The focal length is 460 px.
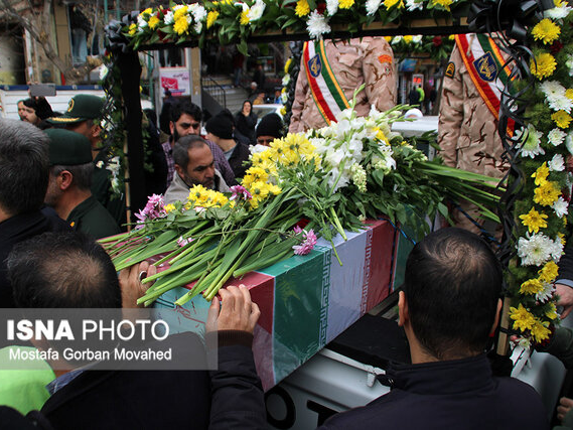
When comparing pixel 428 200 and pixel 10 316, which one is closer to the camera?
pixel 10 316

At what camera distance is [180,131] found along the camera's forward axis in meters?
5.03

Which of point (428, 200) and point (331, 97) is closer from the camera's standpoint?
point (428, 200)

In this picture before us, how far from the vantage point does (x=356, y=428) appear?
1105mm

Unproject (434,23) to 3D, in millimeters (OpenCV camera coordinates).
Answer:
(706, -912, 2203)

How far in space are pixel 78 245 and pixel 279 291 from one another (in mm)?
812

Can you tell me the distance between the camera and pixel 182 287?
68.5 inches

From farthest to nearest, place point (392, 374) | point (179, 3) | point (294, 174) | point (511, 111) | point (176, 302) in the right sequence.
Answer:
point (179, 3), point (294, 174), point (511, 111), point (176, 302), point (392, 374)

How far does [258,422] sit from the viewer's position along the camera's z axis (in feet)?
4.13

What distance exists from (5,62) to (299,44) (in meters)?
18.9

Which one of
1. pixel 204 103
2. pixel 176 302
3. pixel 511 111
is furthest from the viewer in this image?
pixel 204 103

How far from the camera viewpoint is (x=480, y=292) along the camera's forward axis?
1177 millimetres

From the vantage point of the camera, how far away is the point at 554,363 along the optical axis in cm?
254

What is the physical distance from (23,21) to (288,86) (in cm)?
1168

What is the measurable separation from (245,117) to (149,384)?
9.29m

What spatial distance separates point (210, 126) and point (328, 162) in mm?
2876

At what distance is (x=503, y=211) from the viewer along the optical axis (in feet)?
7.14

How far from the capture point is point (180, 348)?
1.35 meters

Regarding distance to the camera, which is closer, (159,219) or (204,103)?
(159,219)

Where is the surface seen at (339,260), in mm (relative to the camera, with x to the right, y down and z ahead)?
(238, 202, 2064)

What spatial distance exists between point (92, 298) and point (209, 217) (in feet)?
3.13

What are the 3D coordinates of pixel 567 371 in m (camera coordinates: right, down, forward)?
(1.64, 0.91, 2.68)

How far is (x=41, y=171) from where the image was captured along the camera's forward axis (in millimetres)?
1921
